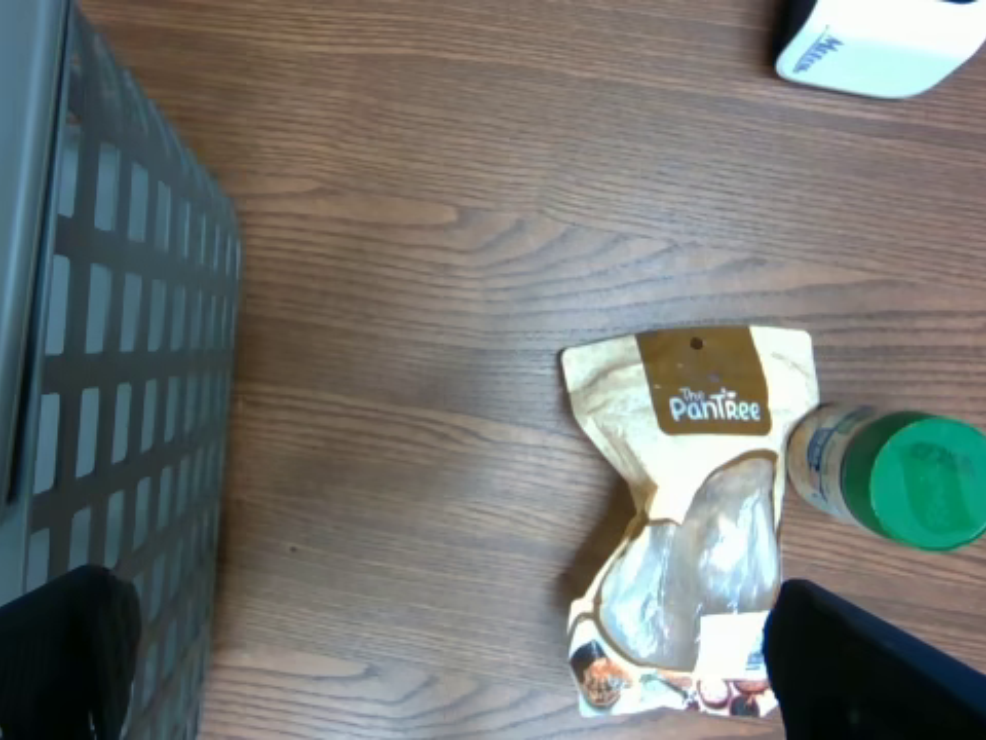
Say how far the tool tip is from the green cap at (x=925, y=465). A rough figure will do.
13 inches from the fingertips.
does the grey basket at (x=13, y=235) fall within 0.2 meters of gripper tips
Yes.
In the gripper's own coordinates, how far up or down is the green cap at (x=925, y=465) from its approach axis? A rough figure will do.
Move the gripper 4 inches down.
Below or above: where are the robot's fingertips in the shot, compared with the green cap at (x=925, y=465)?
The robot's fingertips appear below the green cap at (x=925, y=465) in the shot.
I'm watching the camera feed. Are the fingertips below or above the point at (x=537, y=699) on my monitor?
In the image, the fingertips are above the point at (x=537, y=699).
